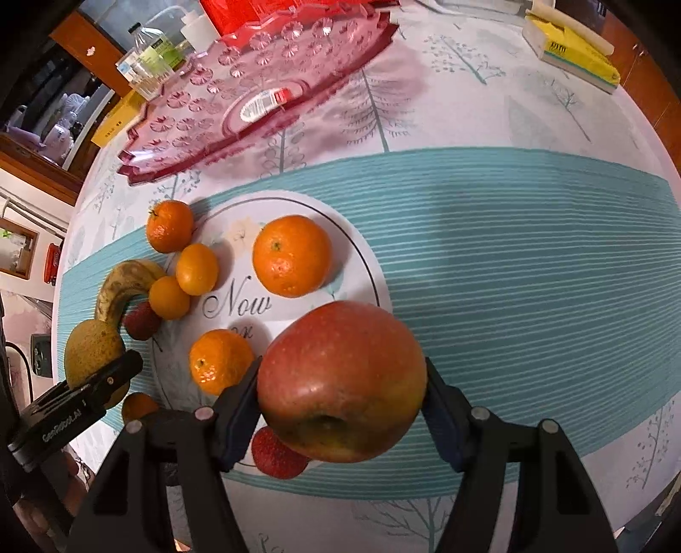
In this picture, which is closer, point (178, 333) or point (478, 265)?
point (478, 265)

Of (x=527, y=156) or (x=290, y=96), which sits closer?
(x=527, y=156)

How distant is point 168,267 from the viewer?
0.193 m

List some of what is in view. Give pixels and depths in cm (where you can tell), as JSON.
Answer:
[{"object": "yellow tissue pack", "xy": [570, 51]}, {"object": "pink glass tray", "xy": [255, 85]}, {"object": "red apple", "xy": [342, 383], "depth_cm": 7.5}]

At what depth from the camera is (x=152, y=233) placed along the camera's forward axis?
163mm

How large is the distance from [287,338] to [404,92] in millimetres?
224

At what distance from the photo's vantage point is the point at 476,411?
0.232ft

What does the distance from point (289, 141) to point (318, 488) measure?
0.853 ft

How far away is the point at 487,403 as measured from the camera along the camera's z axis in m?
0.121

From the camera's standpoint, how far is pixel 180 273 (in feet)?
0.508

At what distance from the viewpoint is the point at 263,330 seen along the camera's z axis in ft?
0.525

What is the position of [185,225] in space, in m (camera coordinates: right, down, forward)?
(-0.123, -0.053, 0.173)

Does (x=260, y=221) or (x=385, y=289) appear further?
(x=260, y=221)

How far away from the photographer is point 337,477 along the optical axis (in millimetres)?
131

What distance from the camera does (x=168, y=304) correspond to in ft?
0.510

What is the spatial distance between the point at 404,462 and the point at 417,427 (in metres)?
0.024

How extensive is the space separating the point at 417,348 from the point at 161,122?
32.2 centimetres

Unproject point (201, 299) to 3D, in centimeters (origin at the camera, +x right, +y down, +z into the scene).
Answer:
(-10.6, 0.5, 17.6)
